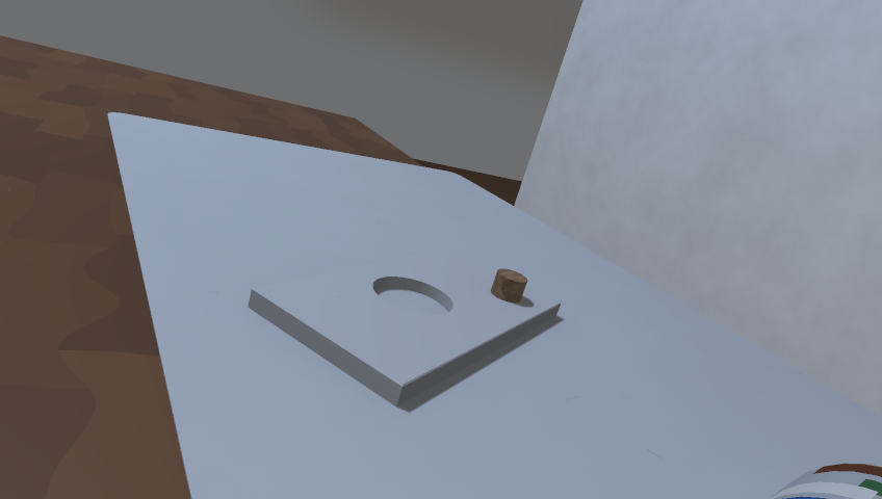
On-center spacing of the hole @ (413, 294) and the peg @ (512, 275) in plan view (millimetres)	60 mm
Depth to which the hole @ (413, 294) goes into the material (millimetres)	6 mm
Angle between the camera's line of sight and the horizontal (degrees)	17 deg
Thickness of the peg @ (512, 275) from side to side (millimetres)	17 mm
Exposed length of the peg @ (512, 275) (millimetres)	12 mm
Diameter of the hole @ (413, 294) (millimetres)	40 mm
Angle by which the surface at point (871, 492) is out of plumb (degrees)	72 deg
